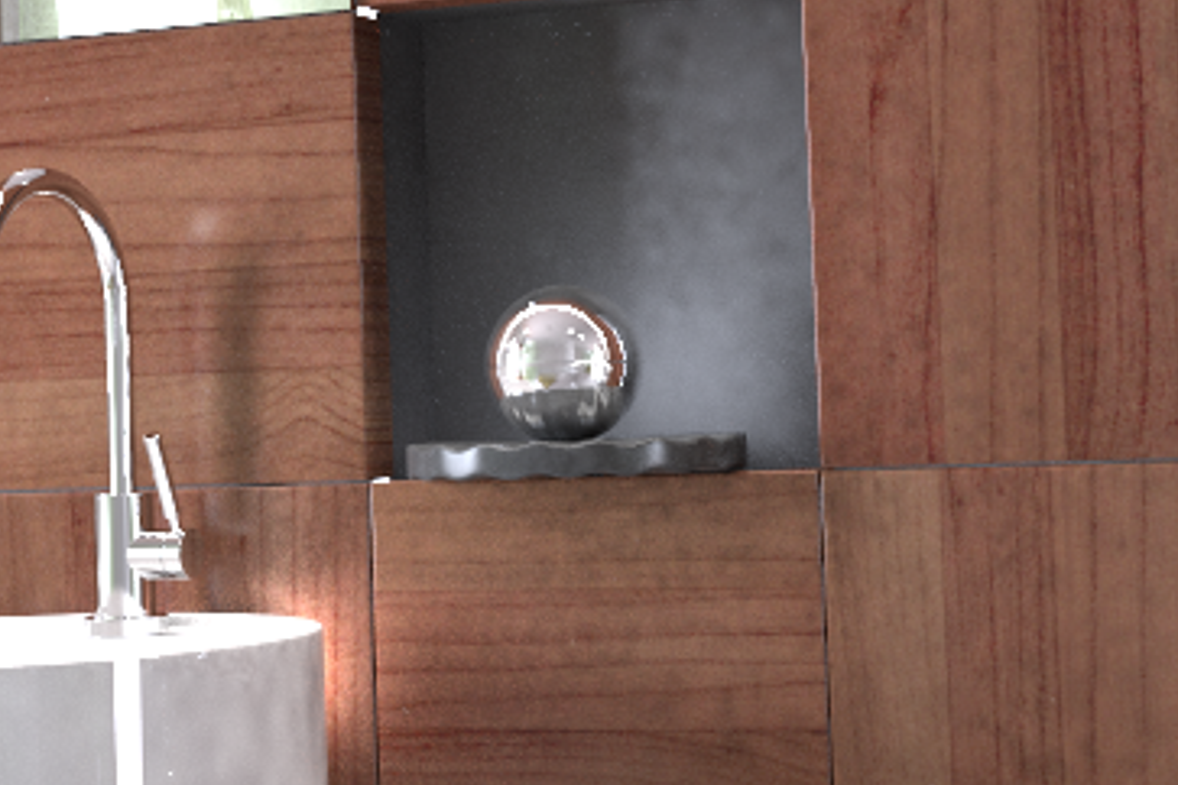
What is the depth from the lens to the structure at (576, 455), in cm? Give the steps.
Edges: (405, 464), (748, 453)
Physical size parallel to the image plane ≈ 22.3 cm
Apparent size = √((748 − 405)² + (464 − 453)²) = 343 px
Focal length ≈ 2880 px
Distance from the camera = focal length × physical size / apparent size = 2880 × 22.3 / 343 = 187.2 cm
